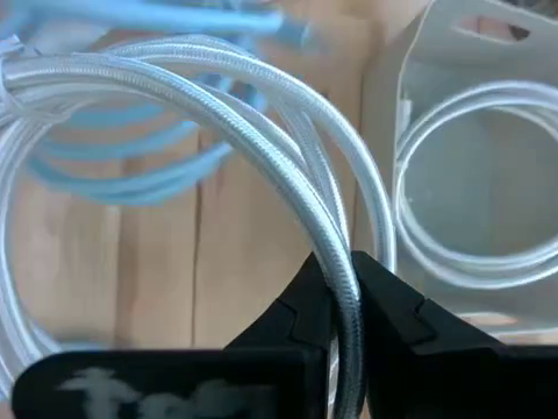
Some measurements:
Tell which is farther away: point x=209, y=228 or point x=28, y=132. Use a full sentence. Answer: From the camera's viewpoint, the farther of point x=209, y=228 and point x=28, y=132 is point x=209, y=228.
How far apart are point x=28, y=132 and point x=126, y=281 in real space, point to point? Use a full sentence. Answer: Between point x=28, y=132 and point x=126, y=281, the distance is 4.9 in.
Say whether point x=41, y=338 sits closer to the lens than point x=126, y=281 does. Reply YES or NO. Answer: YES
How far does point x=278, y=269 lie from the point of view of this shot? Use a full sentence. Answer: Point x=278, y=269 lies at roughly 10.1 in from the camera.
What's the depth to point x=93, y=160? Use a full sentence. Answer: The camera sees point x=93, y=160 at a depth of 9.0 in.
Along the viewing direction, how far away is point x=114, y=154? Use a full sentence. Answer: The distance from the camera to point x=114, y=154 is 9.1 in.
Could you tell me how far apart point x=209, y=228 and point x=93, y=160 really are? Use a full sentence. Answer: Point x=209, y=228 and point x=93, y=160 are 3.1 in apart.
Estimate how far point x=114, y=154 lies from point x=41, y=338 in the physical scene. Use a full sentence. Answer: Going straight from point x=41, y=338 to point x=114, y=154 covers 4.9 in.
